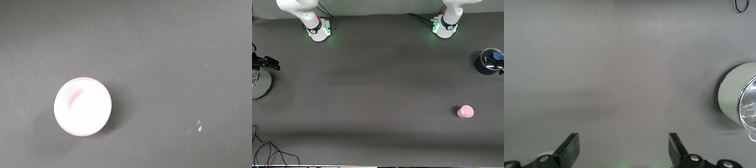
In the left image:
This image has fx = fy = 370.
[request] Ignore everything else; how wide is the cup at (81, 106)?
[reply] 80 millimetres
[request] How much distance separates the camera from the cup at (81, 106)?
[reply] 541 millimetres
